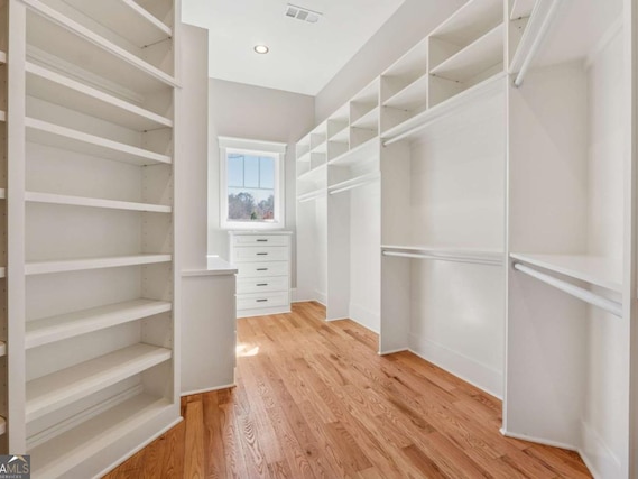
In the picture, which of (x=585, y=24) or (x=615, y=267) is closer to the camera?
(x=615, y=267)

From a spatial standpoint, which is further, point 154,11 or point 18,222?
point 154,11

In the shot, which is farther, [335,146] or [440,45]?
[335,146]

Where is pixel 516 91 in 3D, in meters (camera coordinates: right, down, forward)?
(0.95, -0.71, 1.50)

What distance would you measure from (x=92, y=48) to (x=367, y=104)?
7.88 feet

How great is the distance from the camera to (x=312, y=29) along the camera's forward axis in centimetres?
312

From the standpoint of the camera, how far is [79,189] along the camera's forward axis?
1.52 m

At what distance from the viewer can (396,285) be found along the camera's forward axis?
2646 millimetres

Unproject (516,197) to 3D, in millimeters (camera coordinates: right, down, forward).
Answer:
(946, -199, 1505)

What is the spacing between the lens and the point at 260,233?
386 cm

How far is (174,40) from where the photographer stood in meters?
1.63

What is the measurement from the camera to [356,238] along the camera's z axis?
3551mm

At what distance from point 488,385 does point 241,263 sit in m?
2.80

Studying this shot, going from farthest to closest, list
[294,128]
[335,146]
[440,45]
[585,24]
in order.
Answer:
[294,128]
[335,146]
[440,45]
[585,24]

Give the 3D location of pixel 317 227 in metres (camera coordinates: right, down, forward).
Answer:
(-0.02, -0.18, 4.57)

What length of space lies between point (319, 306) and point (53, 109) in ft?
11.3

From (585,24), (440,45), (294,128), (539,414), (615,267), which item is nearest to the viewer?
(615,267)

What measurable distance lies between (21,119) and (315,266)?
3.80m

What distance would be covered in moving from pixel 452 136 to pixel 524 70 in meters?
0.86

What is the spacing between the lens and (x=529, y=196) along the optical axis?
1497 millimetres

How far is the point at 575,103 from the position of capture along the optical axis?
4.78 feet

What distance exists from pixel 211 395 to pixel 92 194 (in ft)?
4.39

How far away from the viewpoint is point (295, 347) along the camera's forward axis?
2.76m
